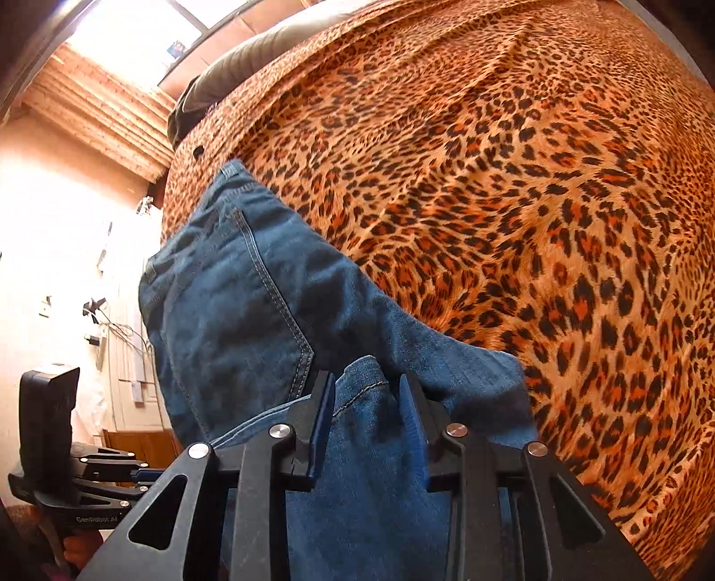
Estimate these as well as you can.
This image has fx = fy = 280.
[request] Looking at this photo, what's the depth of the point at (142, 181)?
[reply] That's 1892 mm.
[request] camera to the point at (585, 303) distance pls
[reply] The depth is 114 mm.
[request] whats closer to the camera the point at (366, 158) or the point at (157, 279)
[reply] The point at (366, 158) is closer to the camera.
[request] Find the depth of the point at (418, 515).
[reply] Roughly 91 mm from the viewpoint.
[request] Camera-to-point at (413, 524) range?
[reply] Somewhere near 89 mm.
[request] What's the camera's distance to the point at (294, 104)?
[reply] Looks like 258 mm.
